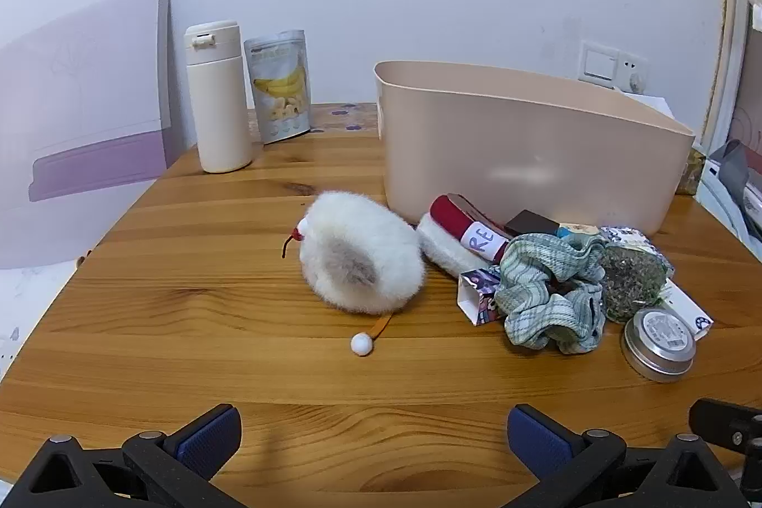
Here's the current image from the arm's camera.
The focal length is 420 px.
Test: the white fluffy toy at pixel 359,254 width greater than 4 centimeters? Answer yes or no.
Yes.

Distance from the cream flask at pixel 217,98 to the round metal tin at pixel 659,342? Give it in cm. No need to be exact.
About 47 centimeters.

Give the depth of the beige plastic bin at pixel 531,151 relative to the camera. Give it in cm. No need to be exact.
About 28 centimeters.

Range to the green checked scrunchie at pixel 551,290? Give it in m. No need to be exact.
About 0.22 meters.

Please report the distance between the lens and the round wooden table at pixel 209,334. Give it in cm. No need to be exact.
About 25 centimeters.

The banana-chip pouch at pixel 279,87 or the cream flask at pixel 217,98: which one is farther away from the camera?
The banana-chip pouch.

